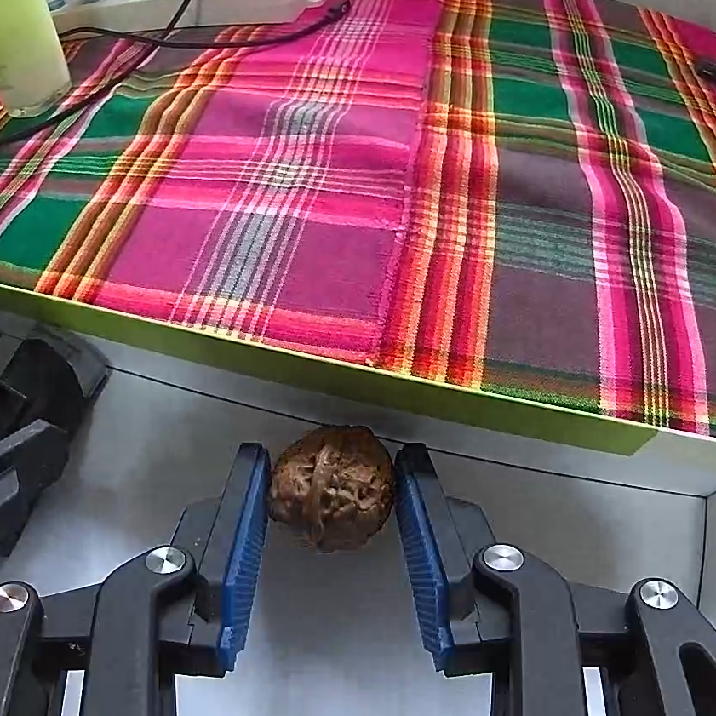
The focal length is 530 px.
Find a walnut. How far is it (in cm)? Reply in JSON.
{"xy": [332, 489], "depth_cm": 10.5}
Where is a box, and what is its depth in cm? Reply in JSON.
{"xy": [332, 701], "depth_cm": 10.1}
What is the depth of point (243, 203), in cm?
18.9
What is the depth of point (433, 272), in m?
0.17
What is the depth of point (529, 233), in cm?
17.0
